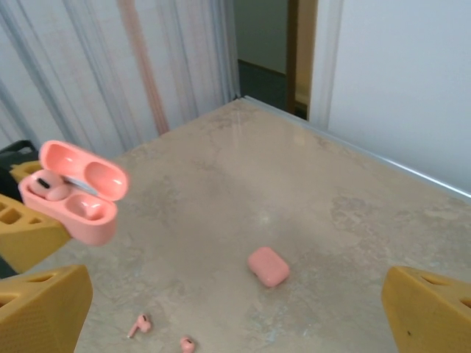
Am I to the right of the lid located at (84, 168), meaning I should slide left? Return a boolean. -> true
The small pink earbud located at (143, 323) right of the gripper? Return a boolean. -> false
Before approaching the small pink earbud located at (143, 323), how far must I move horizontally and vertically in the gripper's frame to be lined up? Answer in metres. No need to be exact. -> left by 0.12, down by 0.27
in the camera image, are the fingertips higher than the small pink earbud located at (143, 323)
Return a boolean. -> true
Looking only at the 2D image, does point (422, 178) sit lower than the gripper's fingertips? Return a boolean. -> false
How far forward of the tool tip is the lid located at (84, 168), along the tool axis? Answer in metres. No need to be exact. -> 0.09
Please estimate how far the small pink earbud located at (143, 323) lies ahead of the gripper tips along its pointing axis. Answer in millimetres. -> 181
